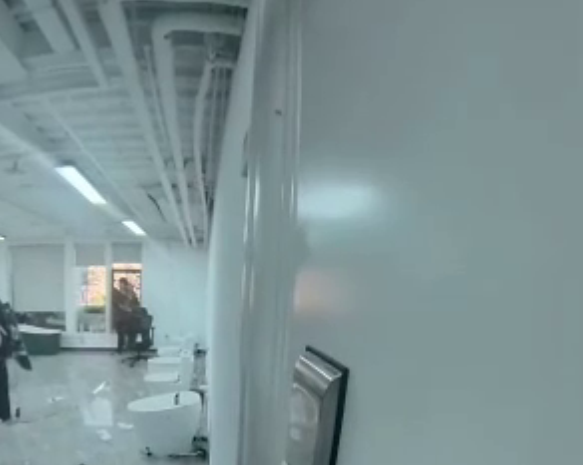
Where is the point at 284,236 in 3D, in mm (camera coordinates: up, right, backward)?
(-4, -7, -318)

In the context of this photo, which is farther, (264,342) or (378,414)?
(264,342)

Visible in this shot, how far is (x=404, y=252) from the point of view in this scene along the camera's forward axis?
135 mm

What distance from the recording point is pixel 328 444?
0.505 ft

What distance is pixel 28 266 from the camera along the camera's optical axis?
3350 millimetres

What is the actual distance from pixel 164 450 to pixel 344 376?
9.097 ft

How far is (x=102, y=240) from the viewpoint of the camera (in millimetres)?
3756

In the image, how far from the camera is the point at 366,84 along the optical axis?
188 mm

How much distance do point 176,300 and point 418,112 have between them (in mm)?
4355

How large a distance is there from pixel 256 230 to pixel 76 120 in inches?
97.88

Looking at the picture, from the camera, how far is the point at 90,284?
3651 millimetres

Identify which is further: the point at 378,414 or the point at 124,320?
the point at 124,320

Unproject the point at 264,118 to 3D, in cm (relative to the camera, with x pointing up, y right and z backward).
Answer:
(14.0, -3.0, -38.7)

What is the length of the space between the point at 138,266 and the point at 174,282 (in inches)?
21.76

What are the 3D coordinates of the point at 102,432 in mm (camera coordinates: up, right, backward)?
(-1861, -1904, -2176)

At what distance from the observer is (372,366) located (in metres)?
0.14

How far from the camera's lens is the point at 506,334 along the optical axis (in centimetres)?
7.8

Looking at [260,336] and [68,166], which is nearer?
[260,336]

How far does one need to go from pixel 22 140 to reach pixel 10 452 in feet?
8.97

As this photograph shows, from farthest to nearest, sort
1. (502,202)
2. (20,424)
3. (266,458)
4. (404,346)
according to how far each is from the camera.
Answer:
(20,424)
(266,458)
(404,346)
(502,202)

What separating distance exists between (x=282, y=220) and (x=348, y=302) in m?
0.17

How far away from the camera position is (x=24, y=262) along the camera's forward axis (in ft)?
10.95

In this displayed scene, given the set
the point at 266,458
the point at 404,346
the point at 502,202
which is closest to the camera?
the point at 502,202
